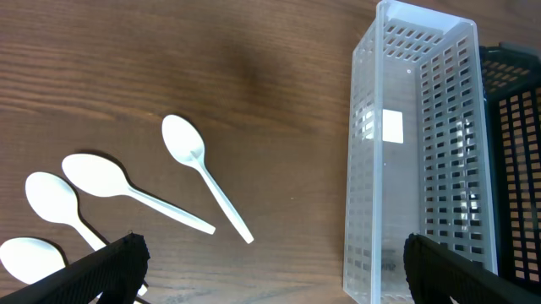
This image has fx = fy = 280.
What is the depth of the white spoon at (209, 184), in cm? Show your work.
Real size ≈ 15.0 cm
Edge pixels: (168, 116), (235, 227)
Apparent size = √((235 − 168)² + (227 − 116)²) = 130 px
Depth = focal length × real size / apparent size = 280 × 15.0 / 130 = 32.3 cm
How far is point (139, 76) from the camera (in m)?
0.325
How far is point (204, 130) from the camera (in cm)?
32.7
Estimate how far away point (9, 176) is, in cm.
27.8
